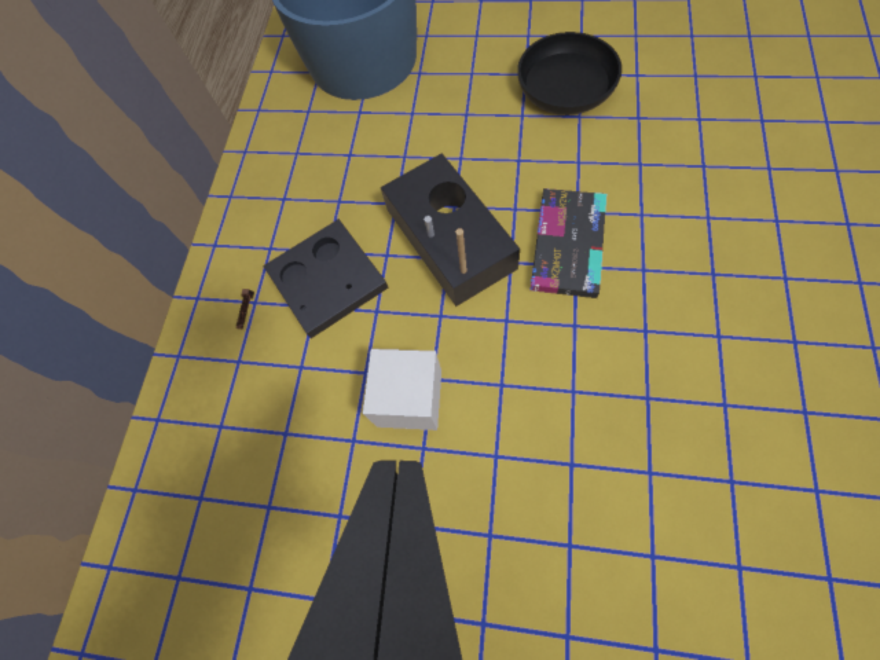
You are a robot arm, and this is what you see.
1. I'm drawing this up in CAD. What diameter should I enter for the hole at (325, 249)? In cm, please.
Roughly 2.2 cm.
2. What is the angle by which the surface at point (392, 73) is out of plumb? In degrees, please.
Roughly 8°.
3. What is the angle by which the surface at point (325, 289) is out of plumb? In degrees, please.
Roughly 90°.
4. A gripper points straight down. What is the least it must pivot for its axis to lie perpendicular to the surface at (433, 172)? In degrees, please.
Roughly 0°.
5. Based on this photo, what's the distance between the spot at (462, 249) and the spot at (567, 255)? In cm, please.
Roughly 9.6 cm.
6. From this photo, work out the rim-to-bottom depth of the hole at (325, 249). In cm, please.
Roughly 0.9 cm.
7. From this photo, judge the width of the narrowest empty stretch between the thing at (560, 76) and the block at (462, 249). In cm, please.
Roughly 10.0 cm.
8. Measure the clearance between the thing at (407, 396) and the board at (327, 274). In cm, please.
Roughly 5.4 cm.
